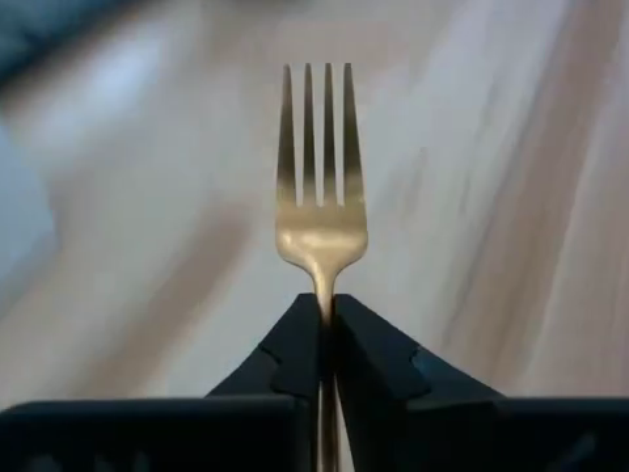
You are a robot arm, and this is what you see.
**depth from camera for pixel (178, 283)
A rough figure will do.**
Approx. 19 cm

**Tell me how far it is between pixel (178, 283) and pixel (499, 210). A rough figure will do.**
Approx. 16 cm

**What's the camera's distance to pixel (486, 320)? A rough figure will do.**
Approx. 18 cm

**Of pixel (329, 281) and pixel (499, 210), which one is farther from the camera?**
Pixel (499, 210)

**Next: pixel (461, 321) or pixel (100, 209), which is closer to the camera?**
Pixel (461, 321)

